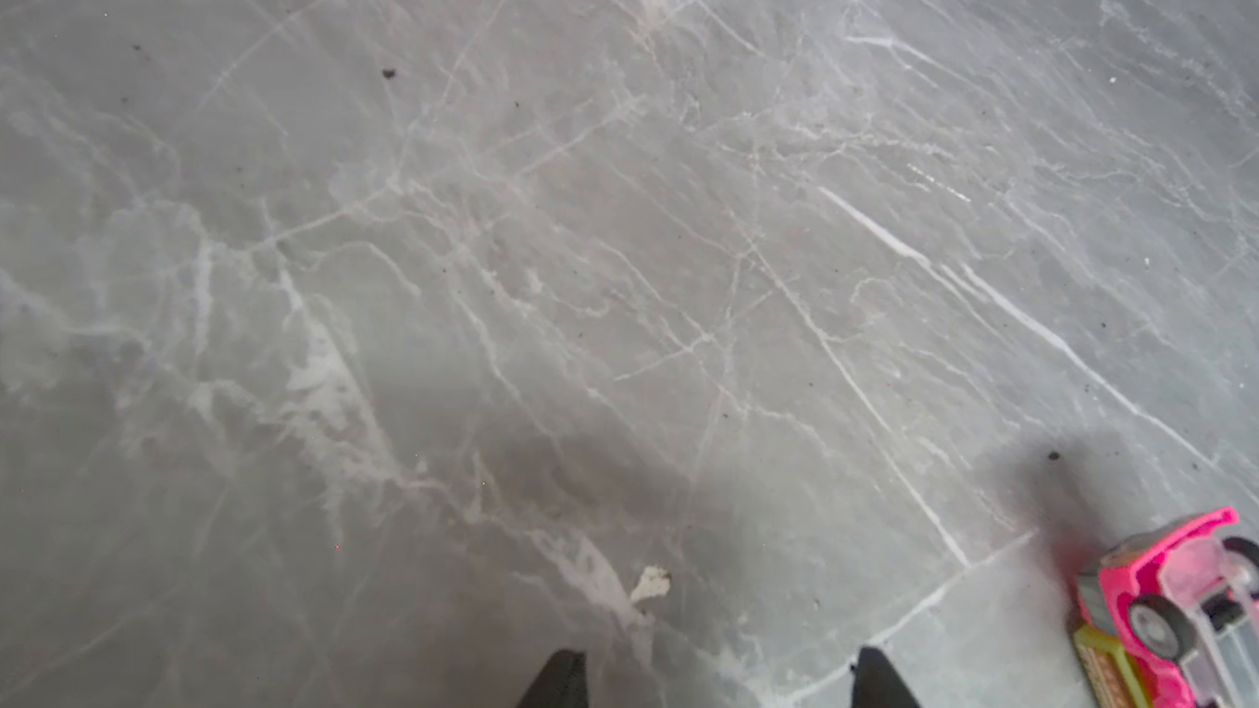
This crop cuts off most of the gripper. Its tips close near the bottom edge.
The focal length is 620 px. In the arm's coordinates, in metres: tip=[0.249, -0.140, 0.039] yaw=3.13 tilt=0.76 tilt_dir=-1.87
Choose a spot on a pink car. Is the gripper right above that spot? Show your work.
Pink car: at (1244, 689)
Going straight down, the gripper lands at: (674, 646)
Offset right in the image ≈ 0.101 m
Offset up in the image ≈ -0.007 m
Image right, in the arm's axes = (cos(yaw), sin(yaw)) = (cos(3.13), sin(3.13)) = (-1.000, 0.012)
Image up, in the arm's axes = (-sin(yaw), cos(yaw)) = (-0.012, -1.000)
Move = offset right · image right + offset up · image up = 0.101 · (-1.000, 0.012) + (-0.007) · (-0.012, -1.000) = (-0.101, 0.008) m
New position = tip + move = (0.249, -0.140) + (-0.101, 0.008) = (0.148, -0.132) m
Distance to move = √((-0.101)² + 0.008²) = 0.101 m
Lined up (within 0.02 m)? 0.101 ≥ 0.02, so no
